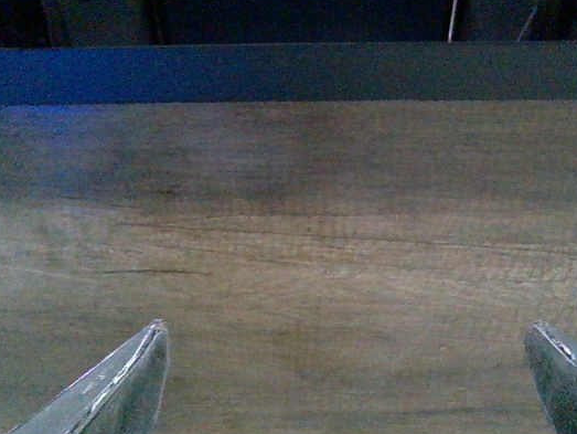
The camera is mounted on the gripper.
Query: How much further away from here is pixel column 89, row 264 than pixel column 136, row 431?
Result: 192 mm
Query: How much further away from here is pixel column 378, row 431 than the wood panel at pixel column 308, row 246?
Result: 60 mm
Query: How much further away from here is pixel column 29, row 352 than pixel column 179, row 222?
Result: 49 mm
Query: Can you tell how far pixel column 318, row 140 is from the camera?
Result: 235 mm
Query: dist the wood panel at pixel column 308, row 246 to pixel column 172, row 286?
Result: 91 mm
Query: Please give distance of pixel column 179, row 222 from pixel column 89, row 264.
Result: 67 mm
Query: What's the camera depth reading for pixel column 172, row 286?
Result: 279 mm
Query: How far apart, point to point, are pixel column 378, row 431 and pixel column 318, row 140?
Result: 226 mm
